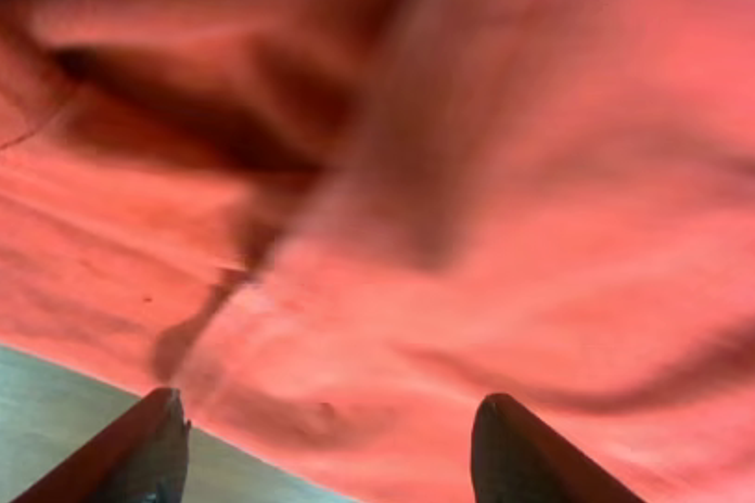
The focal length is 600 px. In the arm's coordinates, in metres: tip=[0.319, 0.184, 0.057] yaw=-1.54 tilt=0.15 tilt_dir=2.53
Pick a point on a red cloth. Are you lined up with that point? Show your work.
Red cloth: at (613, 279)
Spot straight below the gripper: (349, 231)
Error right in the picture ≈ 0.063 m
Error up in the picture ≈ -0.011 m
Picture right, in the arm's axes = (cos(yaw), sin(yaw)) = (cos(-1.54), sin(-1.54)) = (0.031, -1.000)
Picture up, in the arm's axes = (-sin(yaw), cos(yaw)) = (1.000, 0.031)
Move = error right × picture right + error up × picture up = 0.063 × (0.031, -1.000) + (-0.011) × (1.000, 0.031) = (-0.009, -0.063) m
Target = tip + move = (0.319, 0.184) + (-0.009, -0.063) = (0.310, 0.121) m
Distance to move = √((-0.009)² + (-0.063)²) = 0.064 m
Lined up (within 0.02 m)? 0.064 ≥ 0.02, so no
